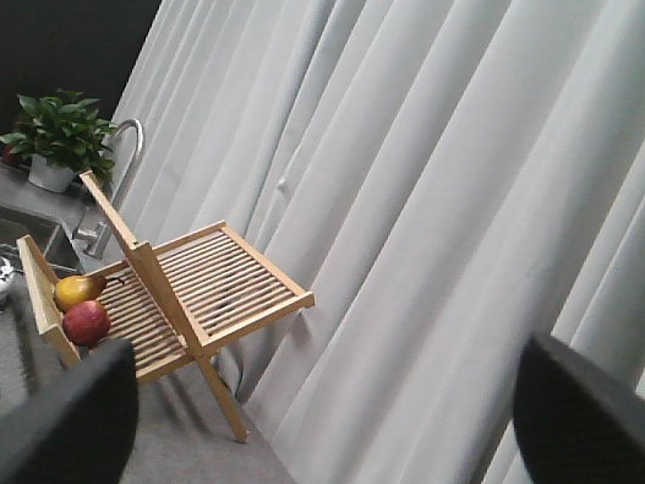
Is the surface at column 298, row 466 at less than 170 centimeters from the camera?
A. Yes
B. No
A
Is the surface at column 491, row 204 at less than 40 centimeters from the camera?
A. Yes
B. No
B
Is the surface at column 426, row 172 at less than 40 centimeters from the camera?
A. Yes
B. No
B
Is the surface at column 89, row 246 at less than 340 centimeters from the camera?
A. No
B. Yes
B
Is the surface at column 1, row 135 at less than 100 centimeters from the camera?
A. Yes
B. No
B
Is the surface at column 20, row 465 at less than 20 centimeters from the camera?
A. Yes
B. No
A
